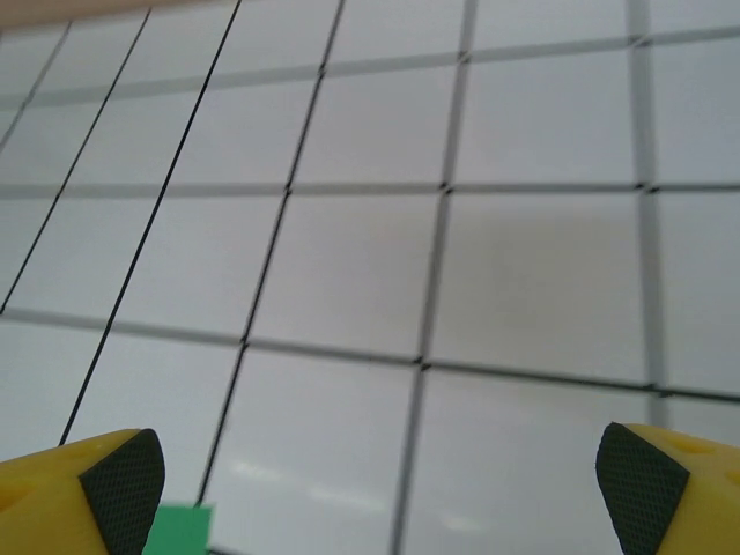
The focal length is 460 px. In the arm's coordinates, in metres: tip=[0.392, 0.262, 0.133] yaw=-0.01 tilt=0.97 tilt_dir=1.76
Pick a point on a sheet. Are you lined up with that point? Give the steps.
Sheet: pixel (180, 531)
Going straight down, the gripper lands at: (455, 485)
Offset right in the image: about -0.134 m
Offset up in the image: about -0.016 m
Image right, in the arm's axes = (cos(yaw), sin(yaw)) = (cos(-0.01), sin(-0.01)) = (1.000, -0.010)
Image up, in the arm's axes = (-sin(yaw), cos(yaw)) = (0.010, 1.000)
Move = offset right * image right + offset up * image up = -0.134 * (1.000, -0.010) + (-0.016) * (0.010, 1.000) = (-0.134, -0.015) m
New position = tip + move = (0.392, 0.262) + (-0.134, -0.015) = (0.258, 0.247) m
Distance to move = sqrt((-0.134)^2 + (-0.015)^2) = 0.135 m
Lined up (within 0.02 m)? 0.135 >= 0.02, so no
